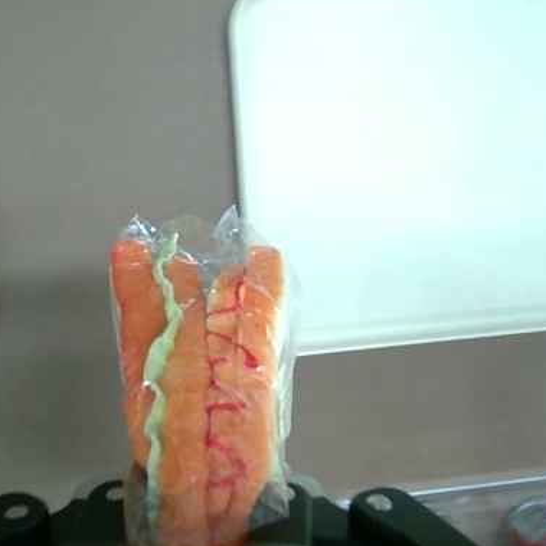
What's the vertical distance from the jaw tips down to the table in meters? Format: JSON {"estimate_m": 0.259}
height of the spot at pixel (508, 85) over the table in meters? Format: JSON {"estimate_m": 0.000}
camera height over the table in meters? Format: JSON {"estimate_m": 0.410}
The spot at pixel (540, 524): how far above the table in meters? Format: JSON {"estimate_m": 0.020}
